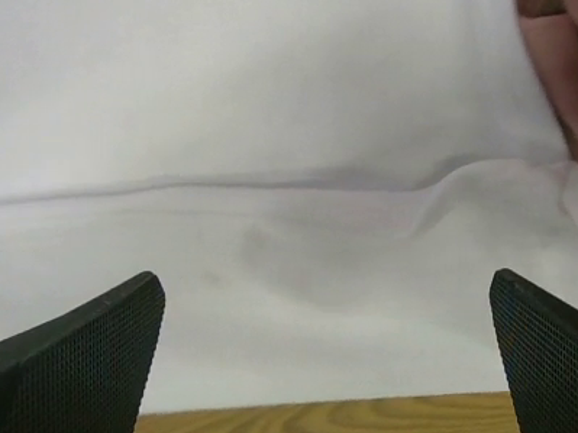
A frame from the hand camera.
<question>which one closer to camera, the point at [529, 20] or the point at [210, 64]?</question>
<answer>The point at [529, 20]</answer>
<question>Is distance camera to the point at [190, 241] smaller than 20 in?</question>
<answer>Yes</answer>
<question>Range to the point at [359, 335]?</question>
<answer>8.7 in</answer>
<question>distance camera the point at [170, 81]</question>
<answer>8.1 in</answer>
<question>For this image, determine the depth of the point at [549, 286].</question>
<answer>7.7 in</answer>
